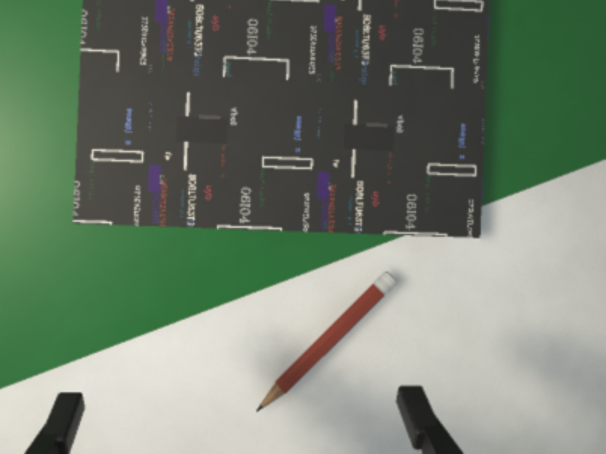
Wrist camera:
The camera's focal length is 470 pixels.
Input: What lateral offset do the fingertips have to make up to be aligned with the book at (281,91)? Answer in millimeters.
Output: right: 19
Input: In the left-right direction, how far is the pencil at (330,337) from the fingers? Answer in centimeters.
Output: right: 4.0
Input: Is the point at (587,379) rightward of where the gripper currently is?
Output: yes
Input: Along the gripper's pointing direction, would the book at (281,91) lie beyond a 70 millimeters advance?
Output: yes
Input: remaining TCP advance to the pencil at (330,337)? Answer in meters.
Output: 0.055
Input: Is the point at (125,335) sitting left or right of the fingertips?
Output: left
